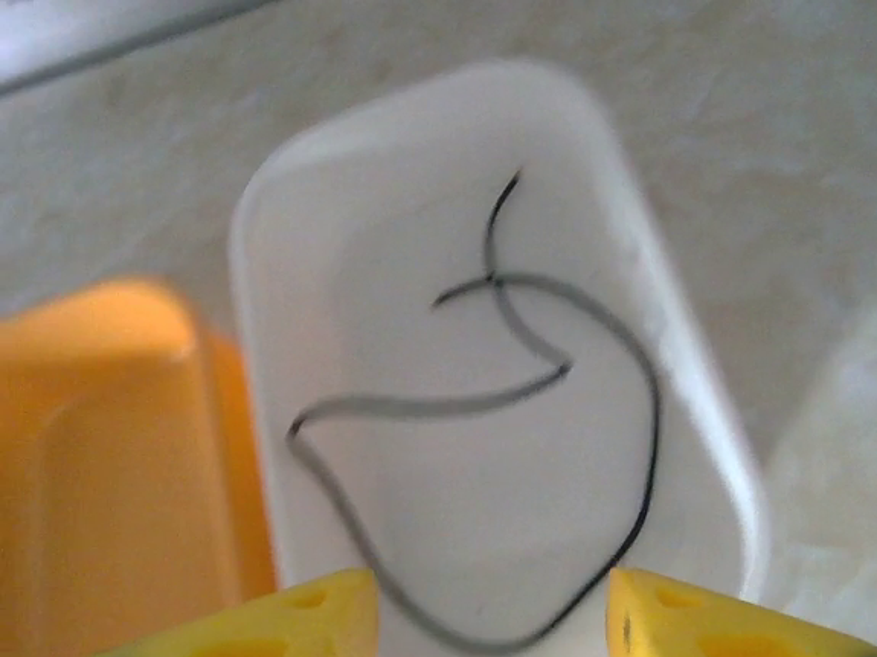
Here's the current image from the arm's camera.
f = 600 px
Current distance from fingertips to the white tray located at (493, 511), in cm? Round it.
Around 17 centimeters to the white tray.
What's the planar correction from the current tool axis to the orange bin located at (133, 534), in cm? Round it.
It's 18 centimeters to the left and 13 centimeters down in the gripper's frame.
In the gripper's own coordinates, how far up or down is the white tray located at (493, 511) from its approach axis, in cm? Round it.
The up/down offset of the white tray located at (493, 511) from the tool axis, in the gripper's own frame, is 10 centimeters down.
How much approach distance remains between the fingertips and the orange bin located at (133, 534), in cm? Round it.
The orange bin: 16 centimeters.
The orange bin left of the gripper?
Yep.
